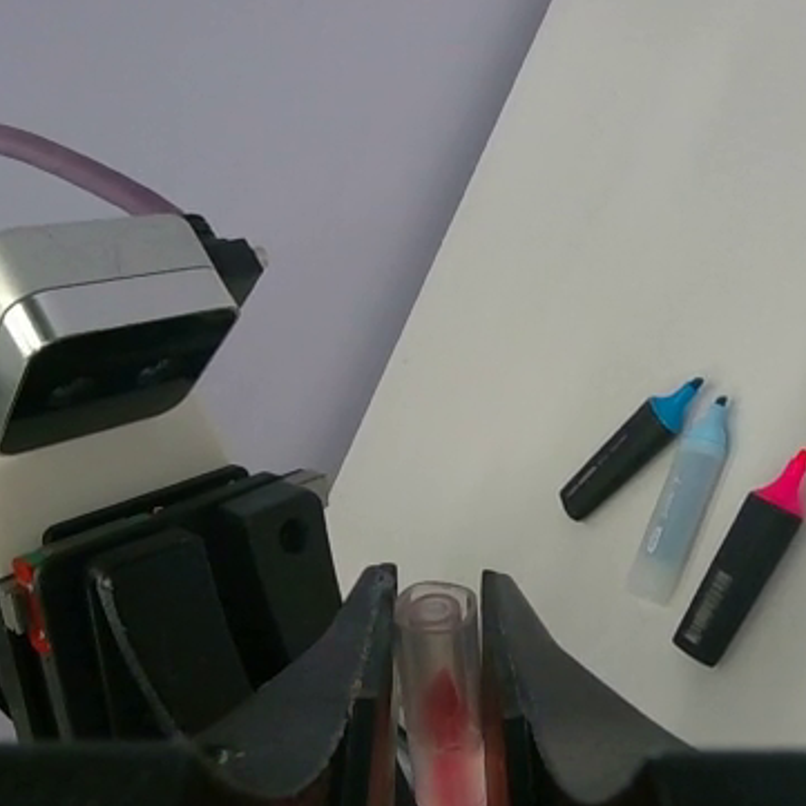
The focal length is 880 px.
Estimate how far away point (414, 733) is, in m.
0.136
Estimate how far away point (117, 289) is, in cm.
15.1
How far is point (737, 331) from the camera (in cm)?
43.3
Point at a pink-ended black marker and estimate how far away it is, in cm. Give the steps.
Pixel: (771, 512)
Edge pixels: (695, 657), (805, 452)
Span in pixels = √((805 - 695)² + (657 - 452)²) = 233 px
Physical span ≈ 9.7 cm
Depth = focal length · physical span / span in pixels = 880 · 9.7 / 233 = 36.6 cm
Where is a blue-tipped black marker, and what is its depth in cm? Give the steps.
Pixel: (653, 427)
Edge pixels: (566, 512), (700, 378)
Span in pixels = √((700 - 566)² + (512 - 378)²) = 190 px
Physical span ≈ 9.8 cm
Depth = focal length · physical span / span in pixels = 880 · 9.8 / 190 = 45.4 cm
